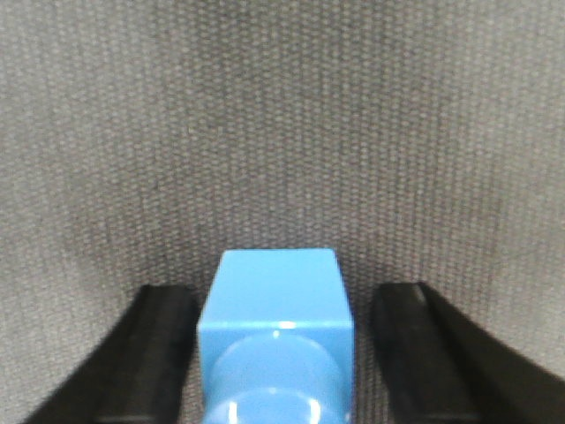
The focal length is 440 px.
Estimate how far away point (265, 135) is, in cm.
11.4
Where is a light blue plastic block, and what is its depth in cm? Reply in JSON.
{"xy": [275, 326], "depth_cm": 8.6}
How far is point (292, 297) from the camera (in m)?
0.095
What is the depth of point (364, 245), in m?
0.121
